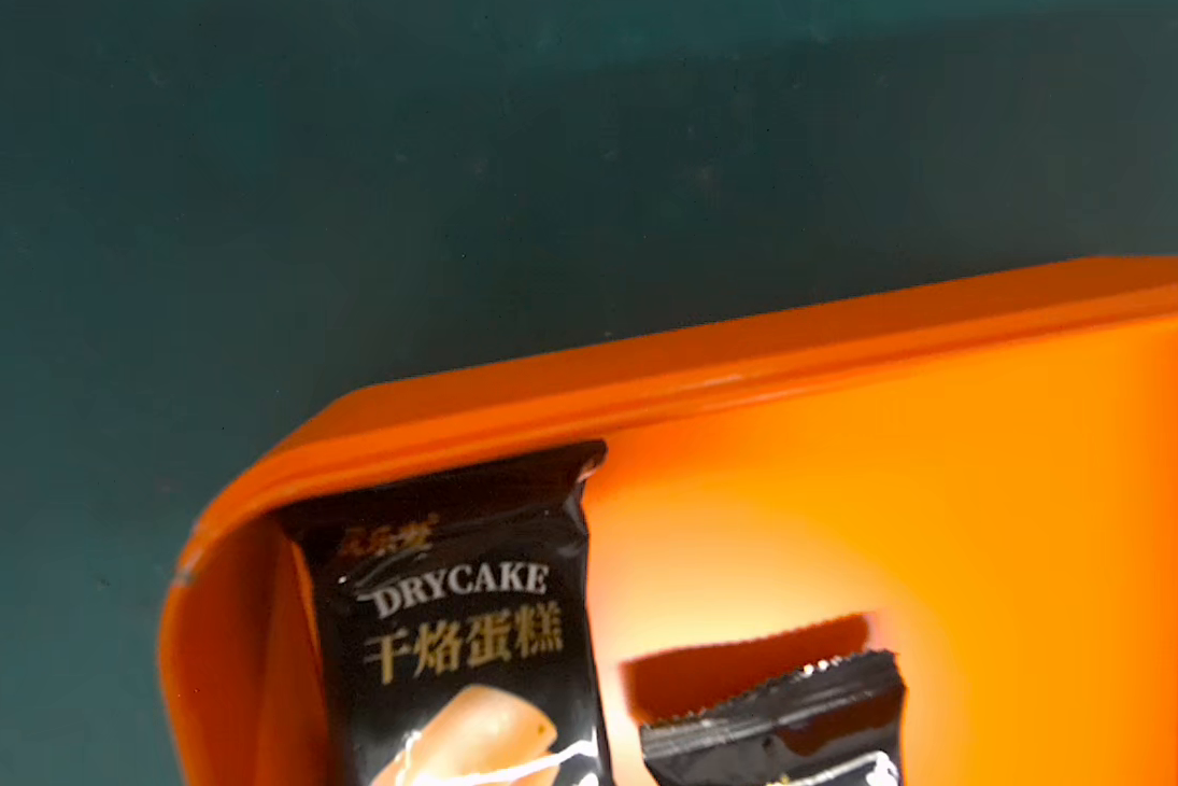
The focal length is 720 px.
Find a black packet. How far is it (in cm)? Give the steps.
Pixel: (448, 559)
Edge pixels: (329, 716), (595, 668)
Size in pixels = sqrt((595 - 329)^2 + (716 - 668)^2) = 270 px
Actual size: about 4.1 cm
Depth = focal length * actual size / size in pixels = 720 * 4.1 / 270 = 10.9 cm
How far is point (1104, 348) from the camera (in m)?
0.140
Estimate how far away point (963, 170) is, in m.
0.134
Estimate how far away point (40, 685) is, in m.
0.140
